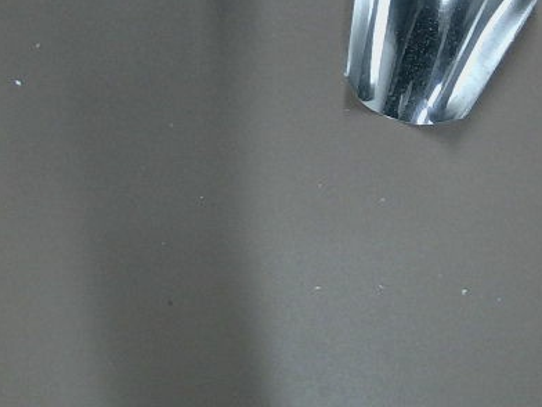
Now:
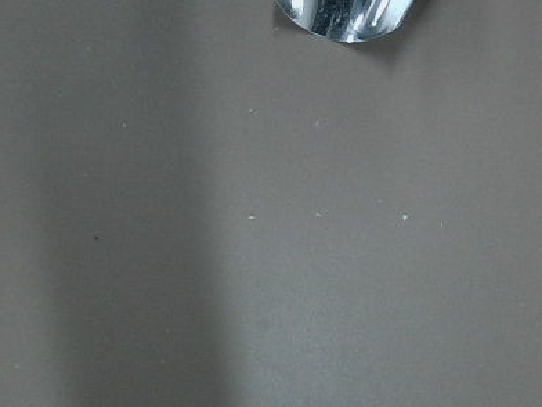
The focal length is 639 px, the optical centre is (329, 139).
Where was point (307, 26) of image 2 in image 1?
[377, 108]
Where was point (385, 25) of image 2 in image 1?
[453, 111]
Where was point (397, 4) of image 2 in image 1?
[465, 93]
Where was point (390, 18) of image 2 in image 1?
[459, 105]
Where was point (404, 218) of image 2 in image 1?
[463, 291]
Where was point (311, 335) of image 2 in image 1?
[371, 402]
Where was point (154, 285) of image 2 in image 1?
[223, 350]
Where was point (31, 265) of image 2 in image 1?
[108, 326]
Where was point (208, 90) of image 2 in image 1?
[280, 166]
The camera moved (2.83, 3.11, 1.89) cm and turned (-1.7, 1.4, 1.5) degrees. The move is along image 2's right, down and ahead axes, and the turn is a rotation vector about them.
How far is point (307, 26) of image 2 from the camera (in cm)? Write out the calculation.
In image 1: (377, 108)
Lens distortion: small
With the camera's turn undone = (377, 108) rotated by (1.7, -1.4, -1.5) degrees = (360, 88)
Shift in y = 88 − 26 = 62 px
Pixels from centre = 88 − 139 = -51 px
Depth = (focal length × move down − pixels from centre × move ahead) / shift = (639 × 3.11 − (-51) × 1.89) / 62 = (1987.29 − (-96.39)) / 62 = 2083.68 / 62 = 33.6 cm
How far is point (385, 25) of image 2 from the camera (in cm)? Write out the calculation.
In image 1: (453, 111)
Lens distortion: small
With the camera's turn undone = (453, 111) rotated by (1.7, -1.4, -1.5) degrees = (436, 89)
Shift in y = 89 − 25 = 64 px
Pixels from centre = 89 − 139 = -50 px
Depth = (focal length × move down − pixels from centre × move ahead) / shift = (639 × 3.11 − (-50) × 1.89) / 64 = (1987.29 − (-94.5)) / 64 = 2081.79 / 64 = 32.5 cm
